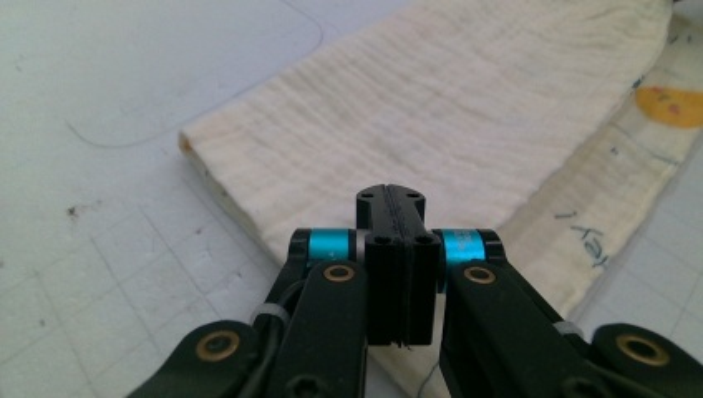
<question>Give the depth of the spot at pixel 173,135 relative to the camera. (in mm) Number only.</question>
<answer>167</answer>
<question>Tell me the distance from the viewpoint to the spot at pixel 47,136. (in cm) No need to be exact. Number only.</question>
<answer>16</answer>
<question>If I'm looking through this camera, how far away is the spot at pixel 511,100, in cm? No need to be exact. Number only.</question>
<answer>19</answer>
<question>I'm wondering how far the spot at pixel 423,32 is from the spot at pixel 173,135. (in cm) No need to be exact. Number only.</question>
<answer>16</answer>
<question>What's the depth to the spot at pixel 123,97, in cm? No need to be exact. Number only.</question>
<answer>18</answer>
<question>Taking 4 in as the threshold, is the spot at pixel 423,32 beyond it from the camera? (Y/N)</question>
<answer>Y.</answer>
